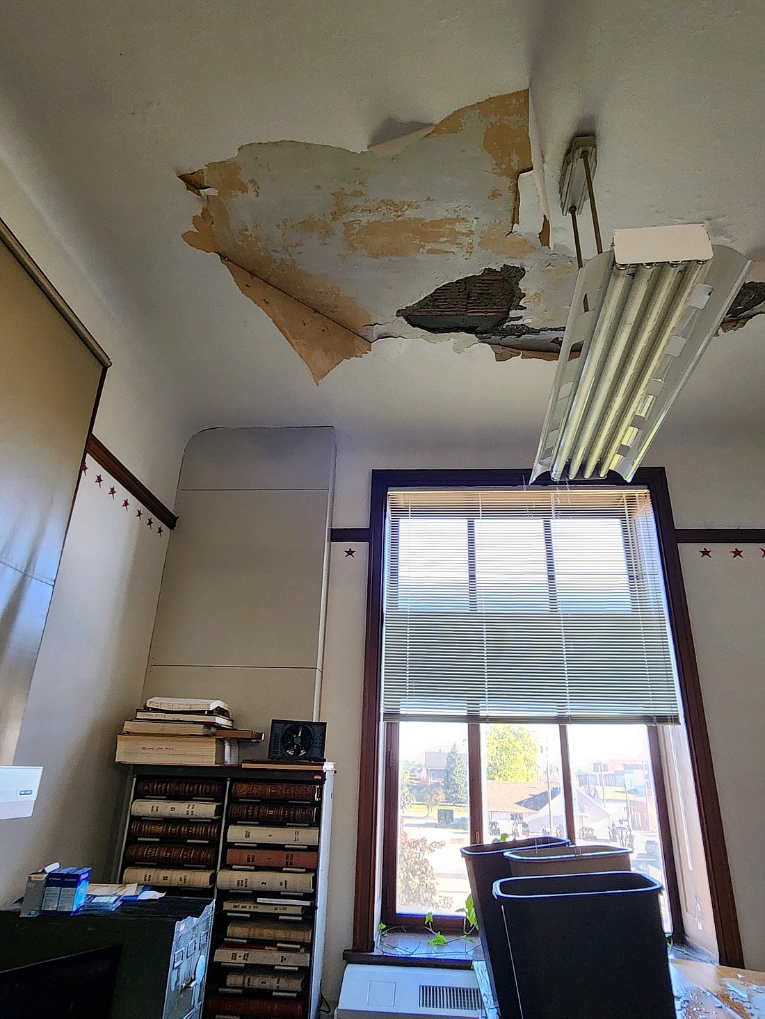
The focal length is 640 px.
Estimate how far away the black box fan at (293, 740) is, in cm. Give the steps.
Edges: (269, 740), (325, 740)
Physical span ≈ 29.2 cm
Span in pixels = 325 − 269 = 56 px
Distance = focal length × physical span / span in pixels = 640 × 29.2 / 56 = 333.7 cm
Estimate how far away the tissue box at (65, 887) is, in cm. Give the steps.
Edges: (43, 890), (87, 890)
Physical span ≈ 15.0 cm
Span in pixels = 87 − 43 = 44 px
Distance = focal length × physical span / span in pixels = 640 × 15.0 / 44 = 218.2 cm
